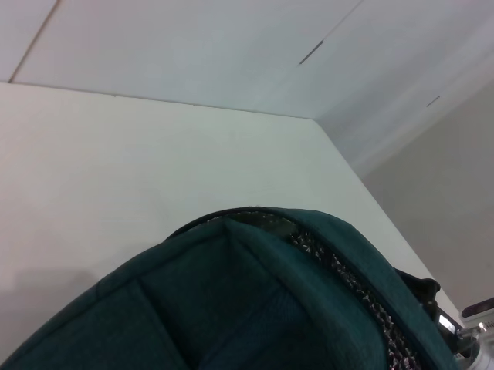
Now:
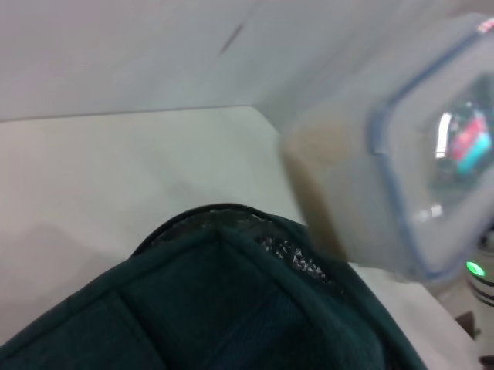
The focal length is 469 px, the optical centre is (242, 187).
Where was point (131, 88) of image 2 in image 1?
[220, 84]
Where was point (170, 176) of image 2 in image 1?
[242, 167]
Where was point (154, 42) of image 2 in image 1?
[250, 46]
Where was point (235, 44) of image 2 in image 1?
[314, 58]
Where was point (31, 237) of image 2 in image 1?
[134, 193]
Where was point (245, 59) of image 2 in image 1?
[319, 74]
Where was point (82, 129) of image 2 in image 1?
[175, 113]
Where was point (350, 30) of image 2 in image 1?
[418, 62]
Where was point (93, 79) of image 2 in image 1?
[193, 70]
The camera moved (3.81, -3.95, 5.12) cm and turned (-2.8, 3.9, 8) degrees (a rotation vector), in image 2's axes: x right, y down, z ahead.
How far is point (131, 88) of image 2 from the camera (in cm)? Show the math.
Same point in image 1: (220, 84)
Lens distortion: small
Corrected for the turn = (220, 84) rotated by (2.8, -3.9, -8) degrees = (171, 65)
Disparity in x = 171 - 131 = 40 px
Pixels from centre = 171 - 242 = -71 px
Depth = (focal length * move right - pixels from centre * move ahead) / disparity = (469 * 3.81 - (-71) * 5.12) / 40 = (1786.89 - (-363.52)) / 40 = 2150.41 / 40 = 53.8 cm
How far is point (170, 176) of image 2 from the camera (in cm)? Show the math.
Same point in image 1: (242, 167)
Lens distortion: small
Corrected for the turn = (242, 167) rotated by (2.8, -3.9, -8) degrees = (206, 146)
Disparity in x = 206 - 170 = 36 px
Pixels from centre = 206 - 242 = -36 px
Depth = (focal length * move right - pixels from centre * move ahead) / disparity = (469 * 3.81 - (-36) * 5.12) / 36 = (1786.89 - (-184.32)) / 36 = 1971.21 / 36 = 54.8 cm
